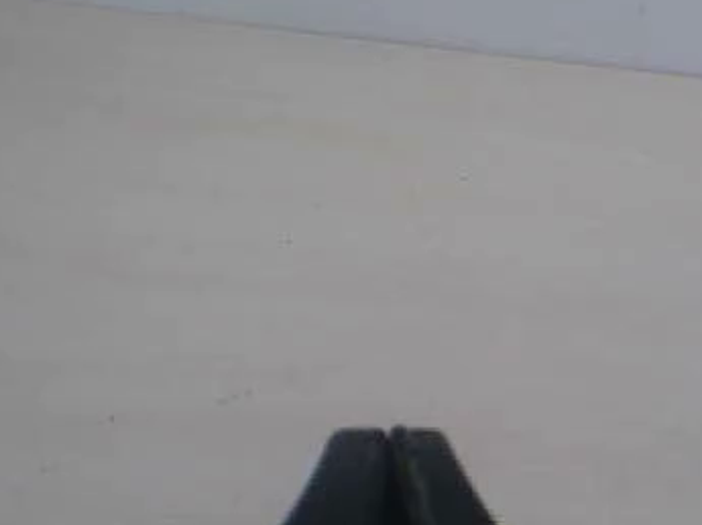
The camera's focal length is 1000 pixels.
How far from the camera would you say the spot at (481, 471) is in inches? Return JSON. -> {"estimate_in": 14.3}
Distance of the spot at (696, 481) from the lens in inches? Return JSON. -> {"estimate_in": 14.5}
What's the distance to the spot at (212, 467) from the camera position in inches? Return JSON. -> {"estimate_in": 13.9}
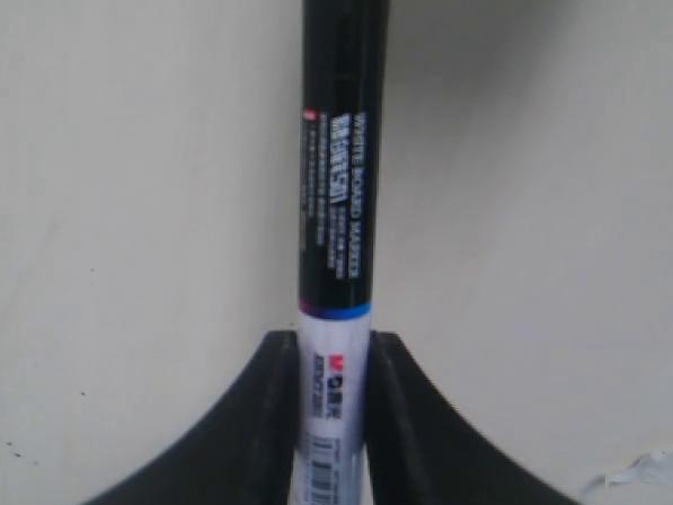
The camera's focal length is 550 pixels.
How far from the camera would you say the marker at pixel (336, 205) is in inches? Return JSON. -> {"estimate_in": 3.7}
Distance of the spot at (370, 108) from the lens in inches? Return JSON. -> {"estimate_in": 3.5}
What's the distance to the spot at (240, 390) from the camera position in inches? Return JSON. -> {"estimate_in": 3.6}
